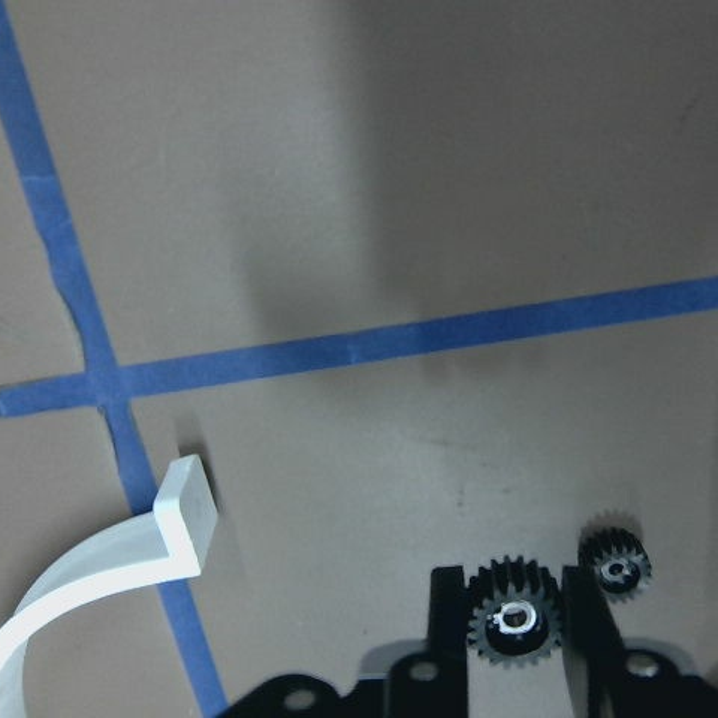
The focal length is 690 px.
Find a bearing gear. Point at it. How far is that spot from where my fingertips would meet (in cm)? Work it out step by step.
Where the fingertips would meet: at (512, 610), depth ~ 16.0 cm
Bearing gear: at (516, 597), depth ~ 14.7 cm
Forward = object depth - fingertip depth = 14.7 - 16.0 = -1.3 cm
Right of the fingertips ~ 0.0 cm
Down from the fingertips ~ -0.8 cm
Distance = sqrt(forward**2 + right**2 + down**2) = sqrt((-1.3)**2 + 0.0**2 + (-0.8)**2) = 1.5 cm
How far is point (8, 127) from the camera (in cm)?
17.7
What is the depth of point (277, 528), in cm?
21.9
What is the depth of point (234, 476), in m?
0.212
